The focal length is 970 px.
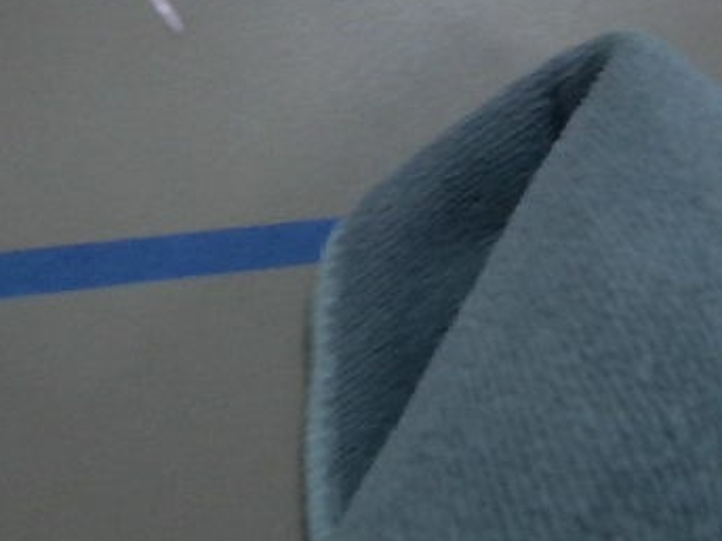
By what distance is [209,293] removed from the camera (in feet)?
0.699

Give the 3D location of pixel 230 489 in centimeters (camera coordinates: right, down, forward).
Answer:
(-2.7, 4.5, 20.6)

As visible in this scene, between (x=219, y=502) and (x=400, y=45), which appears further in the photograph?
(x=400, y=45)

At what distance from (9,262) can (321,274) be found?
6.6 centimetres

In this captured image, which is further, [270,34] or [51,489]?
[270,34]

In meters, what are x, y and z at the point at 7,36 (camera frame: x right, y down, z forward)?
(-0.079, -0.053, 0.219)

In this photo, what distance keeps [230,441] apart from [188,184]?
5.7 centimetres

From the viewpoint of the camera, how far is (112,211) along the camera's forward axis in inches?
8.43

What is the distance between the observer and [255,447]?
208 mm

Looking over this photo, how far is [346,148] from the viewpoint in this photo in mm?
223

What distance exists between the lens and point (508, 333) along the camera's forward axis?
0.164 metres

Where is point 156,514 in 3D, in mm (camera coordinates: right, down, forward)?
(-41, 49, 203)

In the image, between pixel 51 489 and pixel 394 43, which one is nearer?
pixel 51 489

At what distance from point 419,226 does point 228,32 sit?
6.5cm

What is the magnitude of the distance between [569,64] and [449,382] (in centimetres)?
7.9

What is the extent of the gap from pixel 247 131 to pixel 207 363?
0.173ft

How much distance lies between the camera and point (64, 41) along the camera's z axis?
0.220m

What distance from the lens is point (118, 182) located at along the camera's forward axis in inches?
8.48

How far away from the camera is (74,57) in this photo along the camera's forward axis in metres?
0.220

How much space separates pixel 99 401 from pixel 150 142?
0.188 ft

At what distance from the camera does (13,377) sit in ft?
0.673
